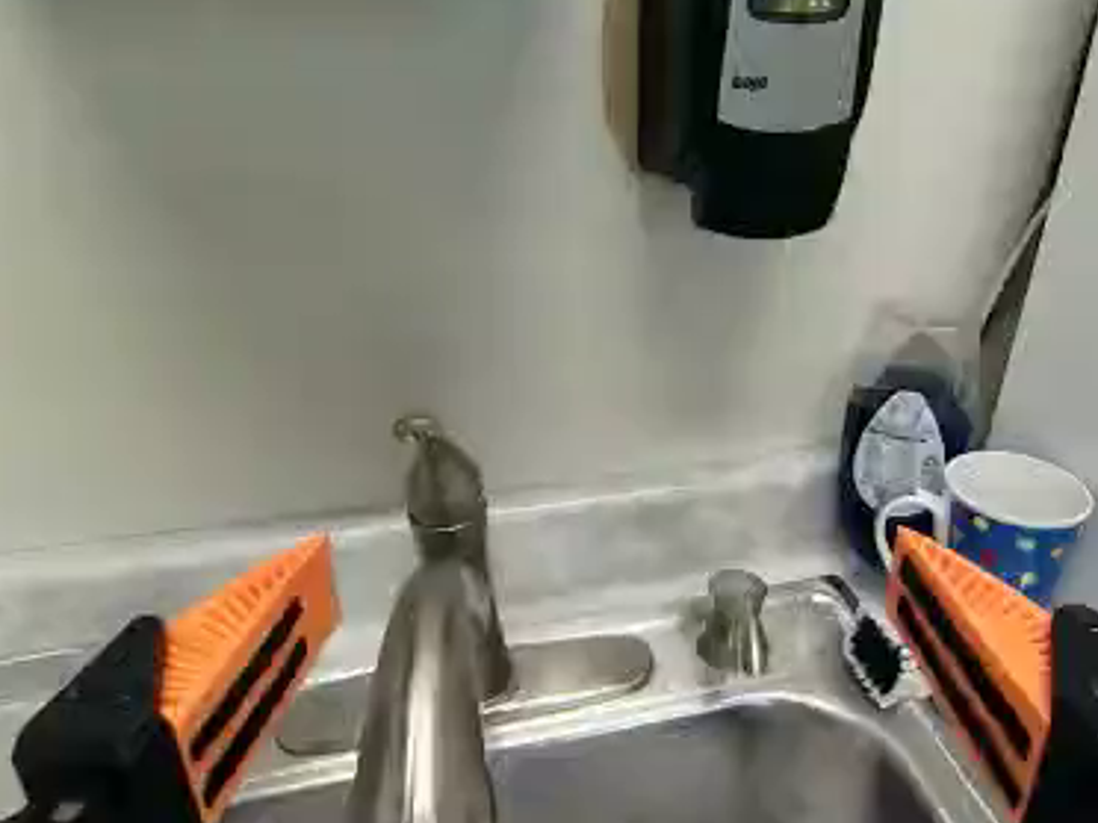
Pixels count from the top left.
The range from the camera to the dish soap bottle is 51.9 cm.
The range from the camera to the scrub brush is 49.2 cm.
